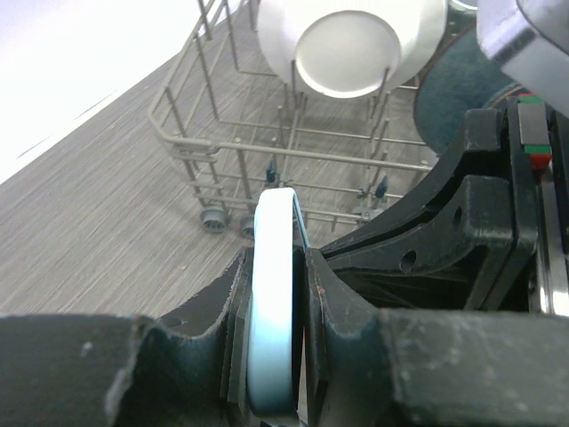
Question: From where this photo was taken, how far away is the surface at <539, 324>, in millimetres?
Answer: 34

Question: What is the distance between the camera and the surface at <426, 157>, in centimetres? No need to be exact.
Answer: 47

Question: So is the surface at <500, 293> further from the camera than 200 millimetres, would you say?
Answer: No

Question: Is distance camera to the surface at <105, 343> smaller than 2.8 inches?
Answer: Yes

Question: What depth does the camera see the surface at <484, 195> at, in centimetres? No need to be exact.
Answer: 10

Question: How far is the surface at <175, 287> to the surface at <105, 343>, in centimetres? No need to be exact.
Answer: 37

